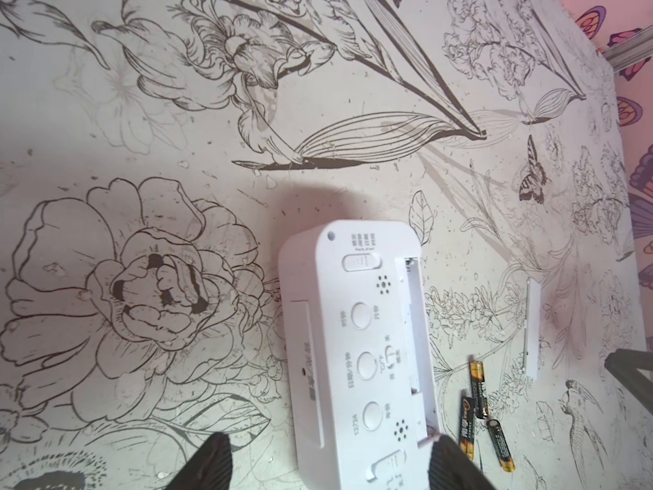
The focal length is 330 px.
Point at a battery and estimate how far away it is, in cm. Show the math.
Position in the image: (494, 426)
Endpoints: (491, 419), (510, 472)
Apparent size = √((510 - 491)² + (472 - 419)²) = 56 px
Physical size ≈ 4.7 cm
Distance = focal length · physical size / apparent size = 330 · 4.7 / 56 = 27.7 cm
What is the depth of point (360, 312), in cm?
16.4
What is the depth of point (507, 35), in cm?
39.6
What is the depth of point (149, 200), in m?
0.159
